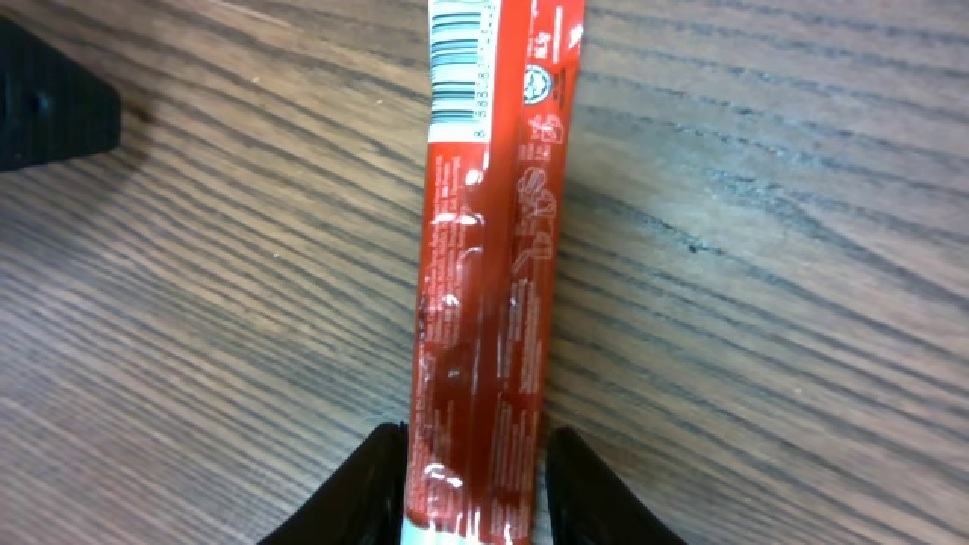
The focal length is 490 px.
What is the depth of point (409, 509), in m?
0.101
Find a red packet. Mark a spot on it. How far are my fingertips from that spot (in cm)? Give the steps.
Where the fingertips would meet: pixel (479, 451), depth ≈ 9.5 cm
Red packet: pixel (506, 43), depth ≈ 9.9 cm
Ahead = object depth − fingertip depth = 9.9 − 9.5 = 0.4 cm
Right of the fingertips ≈ 0.6 cm
Down from the fingertips ≈ -8.1 cm
Distance = √(ahead² + right² + down²) = √(0.4² + 0.6² + (-8.1)²) = 8.1 cm
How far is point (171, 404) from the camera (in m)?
0.129
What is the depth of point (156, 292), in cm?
12.9
